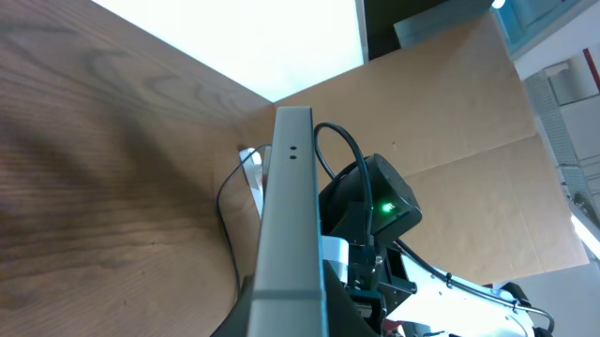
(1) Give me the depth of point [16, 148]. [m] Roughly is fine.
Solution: 0.27 m
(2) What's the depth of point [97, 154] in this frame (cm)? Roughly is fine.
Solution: 34 cm
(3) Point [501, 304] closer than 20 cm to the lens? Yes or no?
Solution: no
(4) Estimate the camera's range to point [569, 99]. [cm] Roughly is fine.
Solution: 280 cm
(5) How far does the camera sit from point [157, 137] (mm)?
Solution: 454 mm
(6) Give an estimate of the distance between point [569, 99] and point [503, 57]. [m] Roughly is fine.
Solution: 2.64 m
